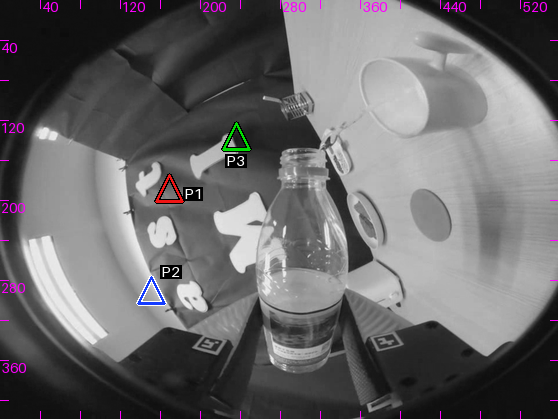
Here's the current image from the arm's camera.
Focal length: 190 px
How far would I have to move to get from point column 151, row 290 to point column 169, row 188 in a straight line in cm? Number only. 141.1
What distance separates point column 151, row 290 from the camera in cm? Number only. 150.1
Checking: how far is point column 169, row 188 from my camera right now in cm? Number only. 101.5
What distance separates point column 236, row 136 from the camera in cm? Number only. 88.7
